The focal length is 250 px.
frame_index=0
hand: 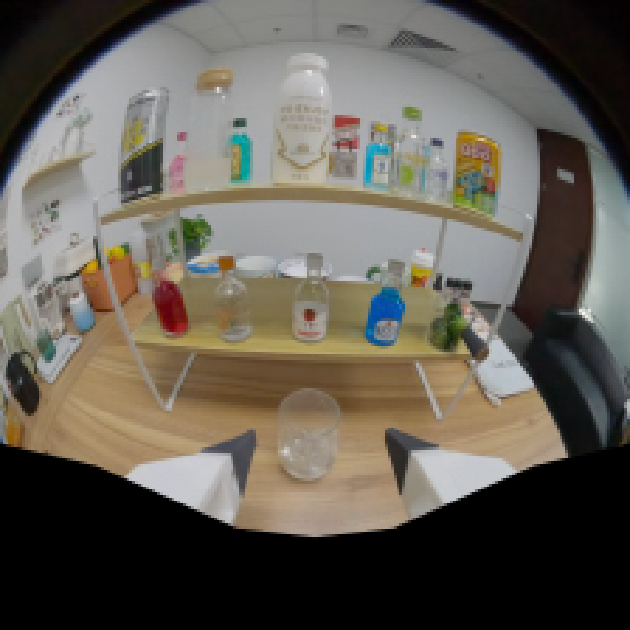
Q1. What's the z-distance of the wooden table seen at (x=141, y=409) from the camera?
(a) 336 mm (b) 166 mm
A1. a

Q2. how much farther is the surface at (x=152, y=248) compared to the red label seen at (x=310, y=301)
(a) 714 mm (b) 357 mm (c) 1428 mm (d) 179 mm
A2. b

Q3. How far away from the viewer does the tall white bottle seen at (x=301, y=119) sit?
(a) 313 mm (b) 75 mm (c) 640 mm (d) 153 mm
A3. d

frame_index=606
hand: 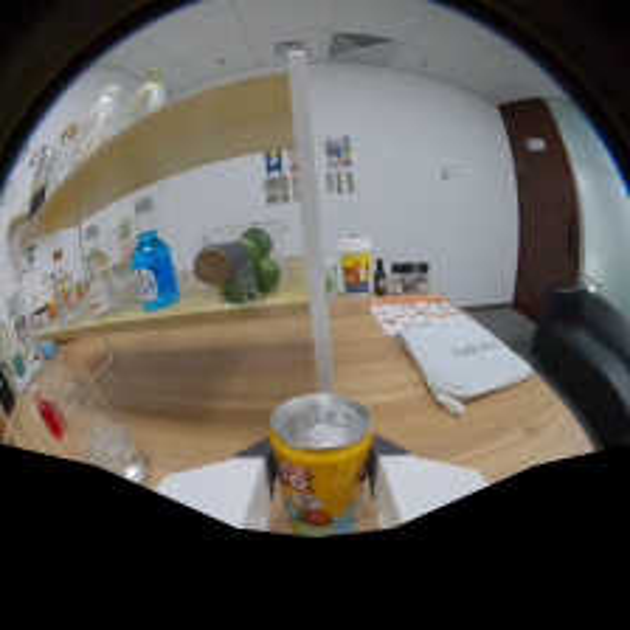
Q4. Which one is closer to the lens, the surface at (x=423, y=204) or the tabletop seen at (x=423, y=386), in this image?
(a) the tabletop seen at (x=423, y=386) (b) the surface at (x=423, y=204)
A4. a

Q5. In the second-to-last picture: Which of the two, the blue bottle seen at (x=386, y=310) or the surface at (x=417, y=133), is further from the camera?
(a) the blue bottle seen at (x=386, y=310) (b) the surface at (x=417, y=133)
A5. a

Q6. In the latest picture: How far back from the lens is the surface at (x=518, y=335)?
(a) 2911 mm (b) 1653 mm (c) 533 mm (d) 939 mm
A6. b

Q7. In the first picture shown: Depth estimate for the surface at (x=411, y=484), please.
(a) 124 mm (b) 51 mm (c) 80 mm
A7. c

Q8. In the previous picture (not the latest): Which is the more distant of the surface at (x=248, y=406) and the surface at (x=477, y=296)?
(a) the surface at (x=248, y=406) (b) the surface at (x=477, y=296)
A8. b

